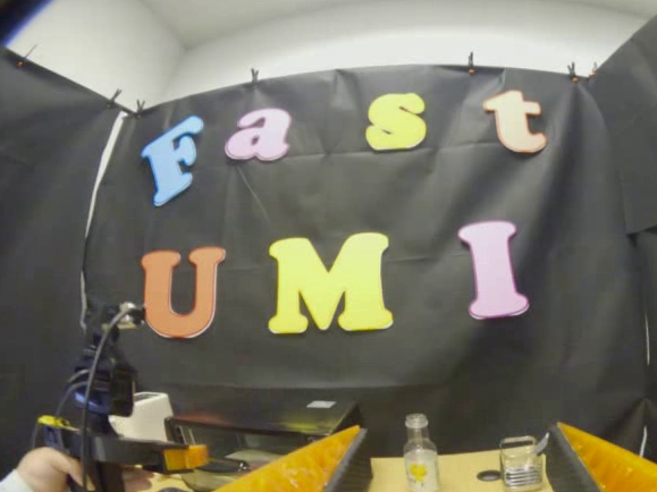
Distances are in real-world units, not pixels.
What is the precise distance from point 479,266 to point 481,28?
3.786 feet

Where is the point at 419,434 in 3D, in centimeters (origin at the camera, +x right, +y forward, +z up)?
(13.6, 53.8, -36.9)

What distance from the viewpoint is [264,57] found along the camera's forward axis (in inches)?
52.06

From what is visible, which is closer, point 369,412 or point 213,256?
point 369,412

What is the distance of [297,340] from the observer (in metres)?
0.97

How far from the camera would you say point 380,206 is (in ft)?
3.35

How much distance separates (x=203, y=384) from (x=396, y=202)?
0.82 metres

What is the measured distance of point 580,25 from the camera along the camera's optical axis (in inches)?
42.03

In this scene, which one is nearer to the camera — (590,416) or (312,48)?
(590,416)

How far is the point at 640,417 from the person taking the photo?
618 millimetres

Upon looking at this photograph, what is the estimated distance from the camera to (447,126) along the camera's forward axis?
1038 mm

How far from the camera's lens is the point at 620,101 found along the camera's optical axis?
0.77 meters

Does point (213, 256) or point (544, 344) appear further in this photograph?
point (213, 256)

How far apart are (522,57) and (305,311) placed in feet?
4.14

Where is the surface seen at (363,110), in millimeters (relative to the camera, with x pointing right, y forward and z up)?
(83, 1119, 499)

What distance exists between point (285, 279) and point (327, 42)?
1085mm

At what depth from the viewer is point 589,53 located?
3.289ft

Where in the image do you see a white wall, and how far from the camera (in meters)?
(406, 28), 1.254 meters
